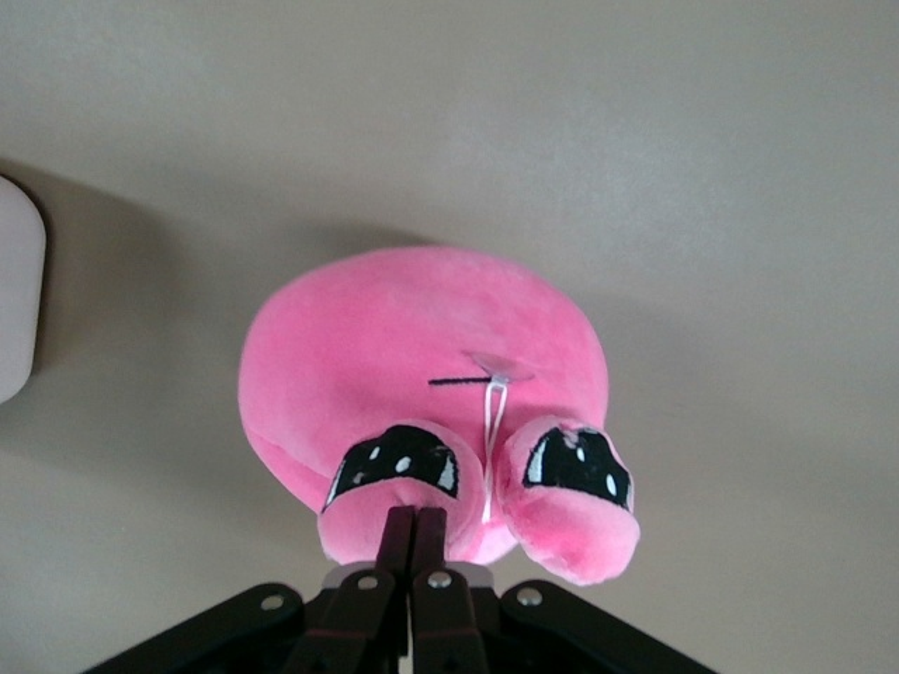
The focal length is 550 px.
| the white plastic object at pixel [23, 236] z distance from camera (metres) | 0.403 |
